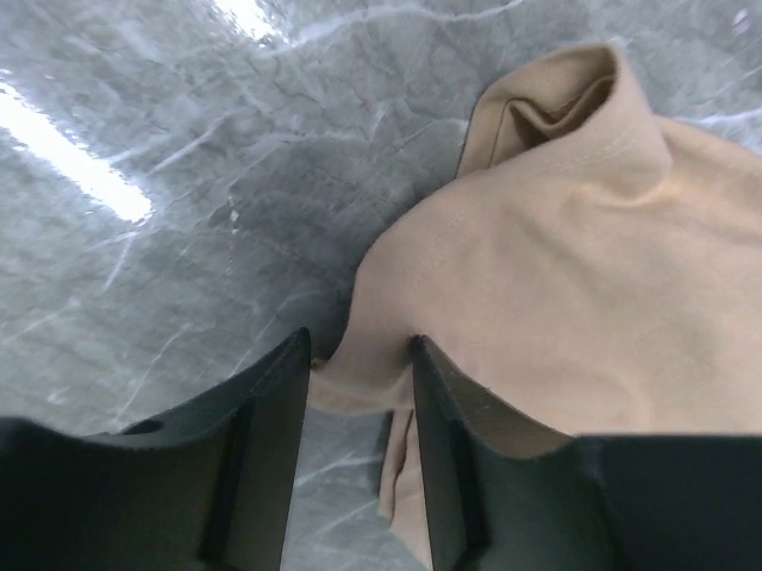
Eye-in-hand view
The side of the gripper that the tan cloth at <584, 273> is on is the right.
